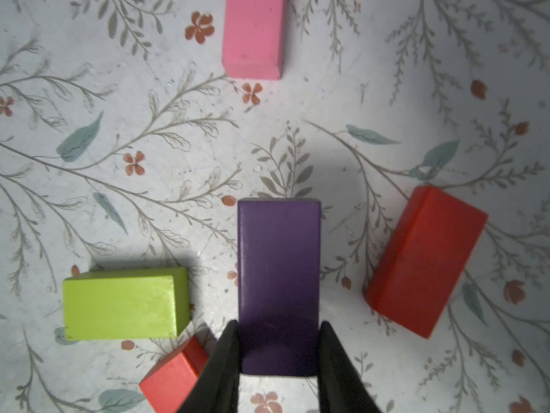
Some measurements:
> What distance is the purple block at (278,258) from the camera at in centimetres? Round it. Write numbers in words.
Eight centimetres
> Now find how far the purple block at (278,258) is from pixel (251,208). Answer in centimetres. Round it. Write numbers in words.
Two centimetres
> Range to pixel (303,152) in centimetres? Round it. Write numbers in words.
Twelve centimetres
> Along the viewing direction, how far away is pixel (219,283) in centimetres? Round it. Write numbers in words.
Thirteen centimetres
